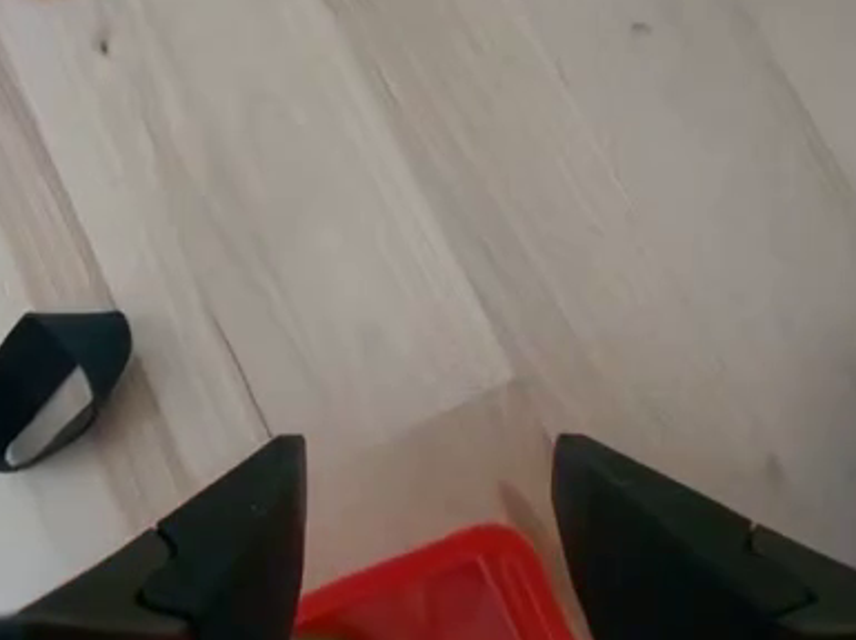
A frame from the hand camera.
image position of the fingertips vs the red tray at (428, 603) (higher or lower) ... higher
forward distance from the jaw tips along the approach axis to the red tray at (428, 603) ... 0.06 meters
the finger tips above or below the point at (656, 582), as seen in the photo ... above
